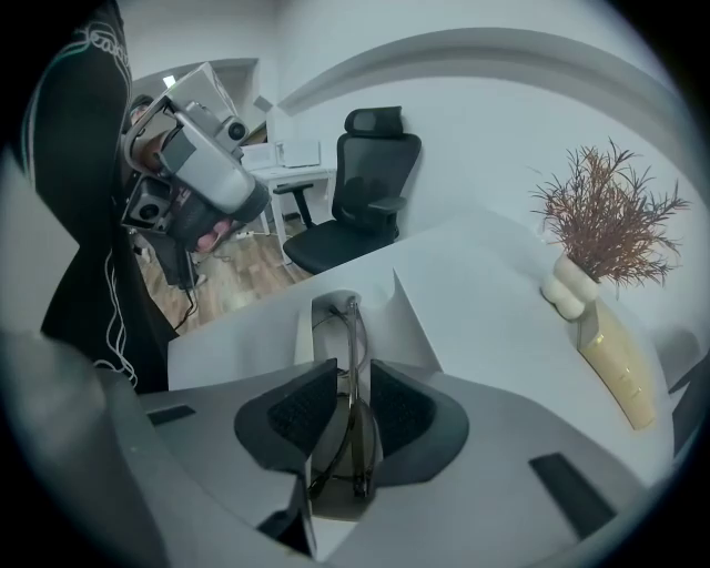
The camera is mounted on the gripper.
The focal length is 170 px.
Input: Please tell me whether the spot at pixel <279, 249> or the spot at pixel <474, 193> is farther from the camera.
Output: The spot at pixel <279, 249>
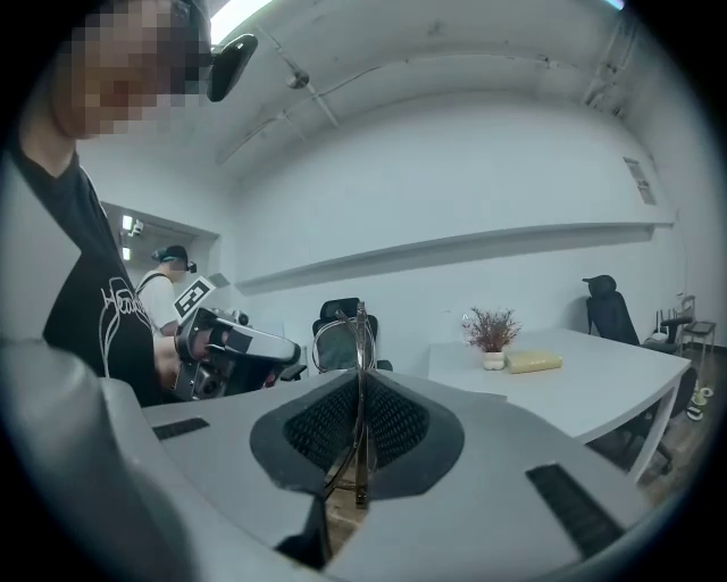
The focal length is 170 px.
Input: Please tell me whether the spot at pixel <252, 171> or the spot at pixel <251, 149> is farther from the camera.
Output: The spot at pixel <252, 171>
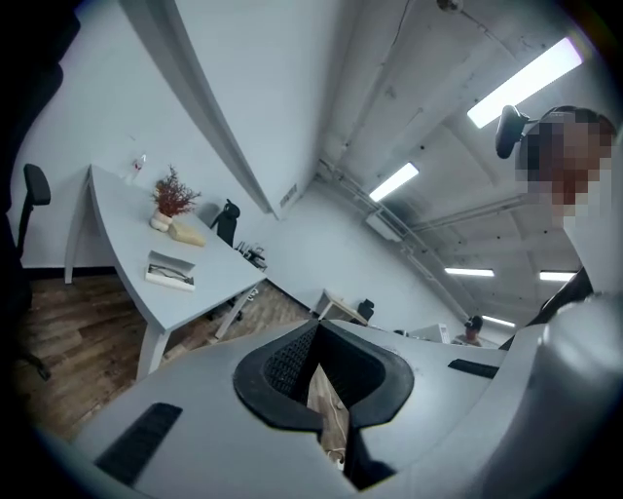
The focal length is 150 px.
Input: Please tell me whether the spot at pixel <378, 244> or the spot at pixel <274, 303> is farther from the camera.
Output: The spot at pixel <378, 244>
